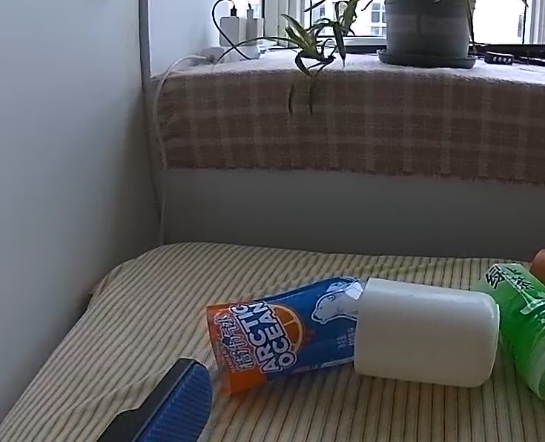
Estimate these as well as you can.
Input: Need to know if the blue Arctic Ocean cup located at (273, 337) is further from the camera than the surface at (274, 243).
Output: no
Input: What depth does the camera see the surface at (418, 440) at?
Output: ~10.3 inches
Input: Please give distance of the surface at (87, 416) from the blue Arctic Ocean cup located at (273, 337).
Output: ~6.3 inches
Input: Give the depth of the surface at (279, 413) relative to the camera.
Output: ~11.8 inches
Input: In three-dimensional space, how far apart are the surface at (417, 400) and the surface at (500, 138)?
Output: ~13.9 inches
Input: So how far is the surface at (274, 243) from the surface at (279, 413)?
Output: ~14.0 inches
